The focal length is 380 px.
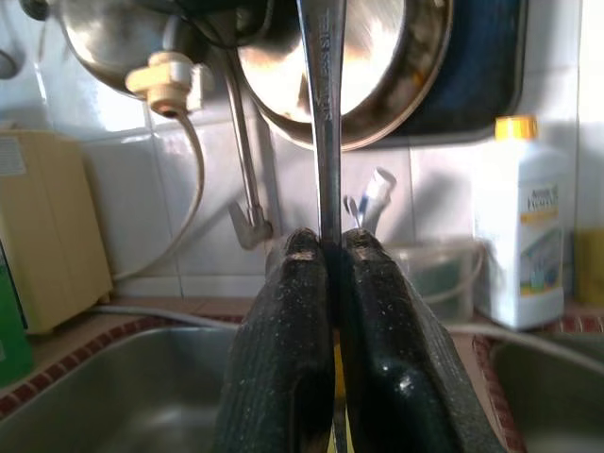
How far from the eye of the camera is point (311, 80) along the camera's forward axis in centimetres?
8.5

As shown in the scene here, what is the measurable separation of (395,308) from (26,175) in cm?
57.7

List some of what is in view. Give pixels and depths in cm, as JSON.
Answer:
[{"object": "metal fork", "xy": [323, 113], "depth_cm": 8.5}]

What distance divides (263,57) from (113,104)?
28.5 cm

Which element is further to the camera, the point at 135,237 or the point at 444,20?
the point at 135,237

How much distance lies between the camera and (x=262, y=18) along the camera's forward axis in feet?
1.242

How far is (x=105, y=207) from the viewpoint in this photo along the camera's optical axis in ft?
2.058

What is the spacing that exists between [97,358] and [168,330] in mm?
92

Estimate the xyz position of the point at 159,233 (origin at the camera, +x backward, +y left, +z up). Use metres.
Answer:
(-0.611, 0.232, -0.014)

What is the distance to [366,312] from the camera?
0.212 feet

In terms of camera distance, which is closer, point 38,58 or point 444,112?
point 444,112

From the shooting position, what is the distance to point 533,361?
1.310 ft

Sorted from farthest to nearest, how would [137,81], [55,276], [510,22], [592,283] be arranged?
[55,276], [592,283], [510,22], [137,81]

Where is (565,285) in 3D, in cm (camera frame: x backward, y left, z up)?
(-45.5, -31.8, -7.3)

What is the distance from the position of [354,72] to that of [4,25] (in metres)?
0.585

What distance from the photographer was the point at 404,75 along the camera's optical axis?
15.56 inches

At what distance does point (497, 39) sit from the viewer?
1.286ft

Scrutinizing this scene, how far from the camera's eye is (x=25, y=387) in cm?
41.6
